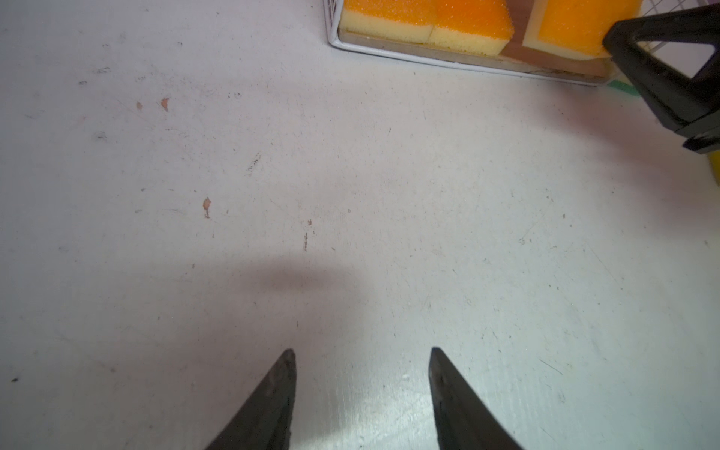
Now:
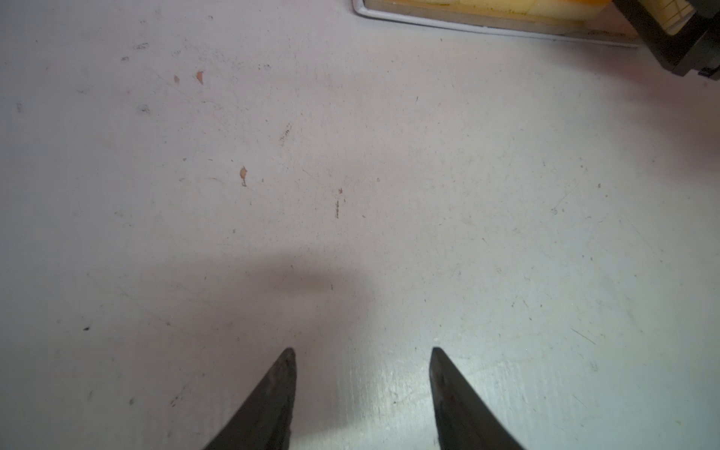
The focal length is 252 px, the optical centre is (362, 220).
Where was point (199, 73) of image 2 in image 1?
[164, 100]
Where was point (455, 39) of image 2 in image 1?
[427, 73]
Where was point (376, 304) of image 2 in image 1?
[343, 340]
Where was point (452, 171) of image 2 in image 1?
[423, 202]
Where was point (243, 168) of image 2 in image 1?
[207, 199]
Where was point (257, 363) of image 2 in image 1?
[212, 411]
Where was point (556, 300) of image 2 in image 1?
[524, 331]
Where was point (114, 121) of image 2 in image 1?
[66, 148]
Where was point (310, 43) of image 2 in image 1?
[283, 73]
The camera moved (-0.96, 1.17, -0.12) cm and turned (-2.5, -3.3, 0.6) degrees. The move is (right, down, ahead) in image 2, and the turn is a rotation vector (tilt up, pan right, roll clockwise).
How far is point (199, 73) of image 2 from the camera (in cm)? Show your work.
Same point in image 1: (164, 100)
Lens distortion: small, but non-square pixels can throw off triangulation
Depth: about 15.1 cm
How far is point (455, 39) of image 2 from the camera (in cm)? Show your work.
Same point in image 1: (427, 73)
Lens distortion: small, but non-square pixels can throw off triangulation
Depth: about 20.2 cm
